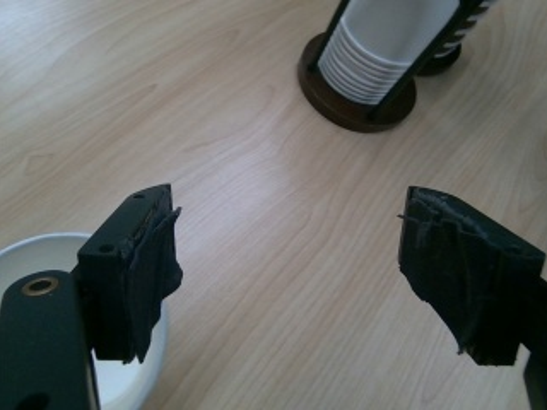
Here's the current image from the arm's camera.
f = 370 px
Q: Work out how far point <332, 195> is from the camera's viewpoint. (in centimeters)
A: Maybe 28.0 cm.
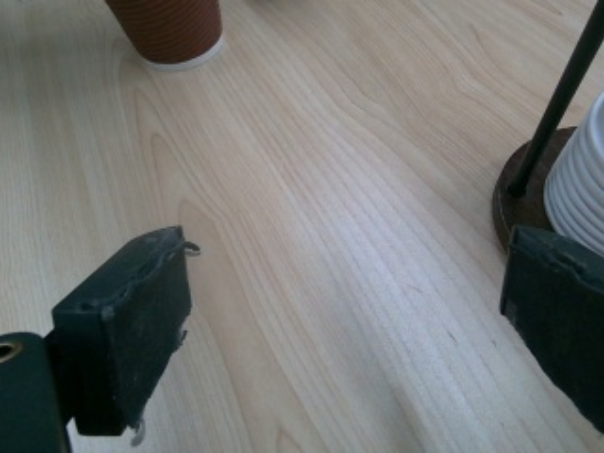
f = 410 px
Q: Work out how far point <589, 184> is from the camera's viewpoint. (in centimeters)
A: Maybe 15.2 cm.
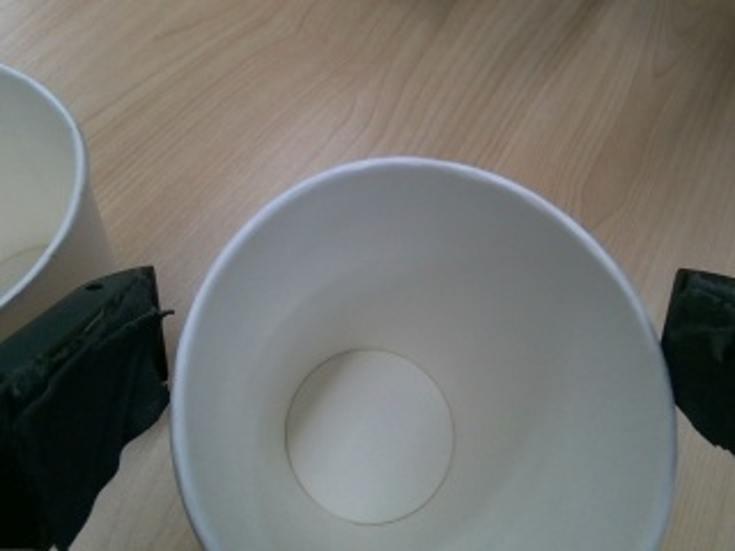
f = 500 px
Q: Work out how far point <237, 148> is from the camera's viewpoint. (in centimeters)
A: Maybe 22.4 cm.
